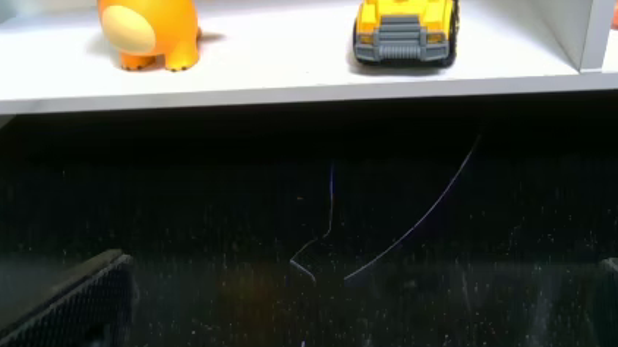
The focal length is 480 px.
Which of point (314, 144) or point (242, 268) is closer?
point (242, 268)

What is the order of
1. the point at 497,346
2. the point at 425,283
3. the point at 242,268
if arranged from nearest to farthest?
the point at 497,346 < the point at 425,283 < the point at 242,268

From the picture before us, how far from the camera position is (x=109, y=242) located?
357mm

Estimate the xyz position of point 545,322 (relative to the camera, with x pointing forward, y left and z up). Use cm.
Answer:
(25.4, -12.8, -8.0)

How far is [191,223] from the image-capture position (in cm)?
36.0

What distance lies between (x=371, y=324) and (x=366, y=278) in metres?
0.033

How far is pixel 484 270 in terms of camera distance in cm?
28.8

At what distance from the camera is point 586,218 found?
30.9cm

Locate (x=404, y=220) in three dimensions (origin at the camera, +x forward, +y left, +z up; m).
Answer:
(0.331, -0.067, -0.032)

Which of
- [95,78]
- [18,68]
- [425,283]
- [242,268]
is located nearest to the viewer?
[425,283]

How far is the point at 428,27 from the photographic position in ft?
0.907

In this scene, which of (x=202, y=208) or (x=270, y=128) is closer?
(x=202, y=208)

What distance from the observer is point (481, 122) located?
41.4cm

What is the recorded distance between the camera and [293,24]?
0.391m

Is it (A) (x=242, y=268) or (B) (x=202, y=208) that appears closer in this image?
(A) (x=242, y=268)

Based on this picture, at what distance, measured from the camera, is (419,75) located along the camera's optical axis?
0.293 meters

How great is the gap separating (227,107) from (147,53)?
0.507ft

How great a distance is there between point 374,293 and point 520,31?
212 mm

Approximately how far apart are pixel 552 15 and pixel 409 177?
15.6cm

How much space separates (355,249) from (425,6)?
0.161m

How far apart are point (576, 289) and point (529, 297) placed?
0.028 meters

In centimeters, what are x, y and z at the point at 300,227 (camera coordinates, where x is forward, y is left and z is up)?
(34.0, 0.5, -3.8)

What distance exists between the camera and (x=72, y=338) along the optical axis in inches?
3.28
